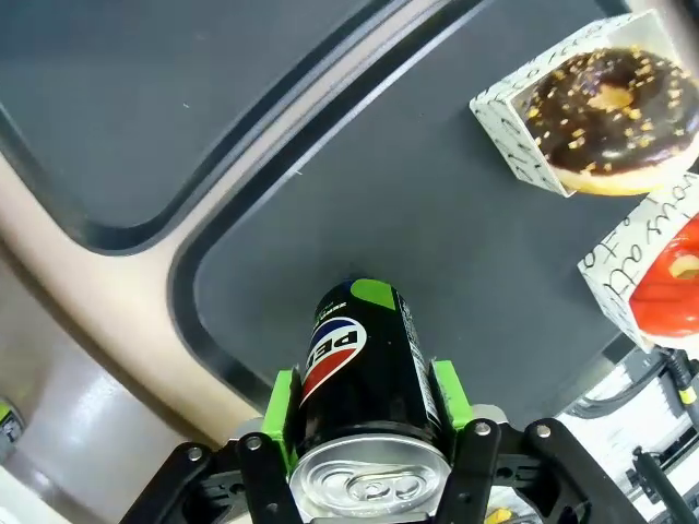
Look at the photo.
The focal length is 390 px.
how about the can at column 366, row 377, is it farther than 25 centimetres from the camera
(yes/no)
no

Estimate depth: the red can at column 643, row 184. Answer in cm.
no red can visible

